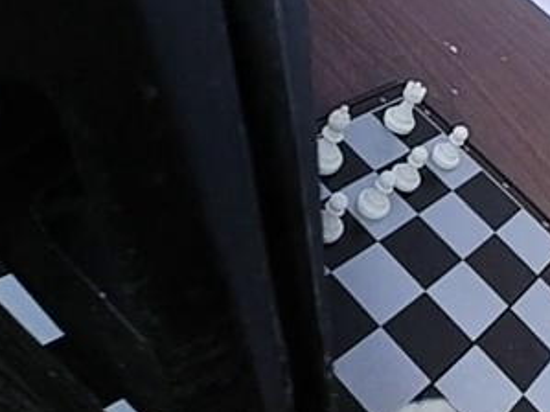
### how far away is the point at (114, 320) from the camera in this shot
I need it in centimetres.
8.6cm

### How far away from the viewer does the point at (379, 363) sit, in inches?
9.6in

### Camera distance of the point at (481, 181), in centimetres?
33.3cm

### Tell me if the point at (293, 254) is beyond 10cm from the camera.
no

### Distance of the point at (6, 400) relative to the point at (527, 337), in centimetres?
25.7cm

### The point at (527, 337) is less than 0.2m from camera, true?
no

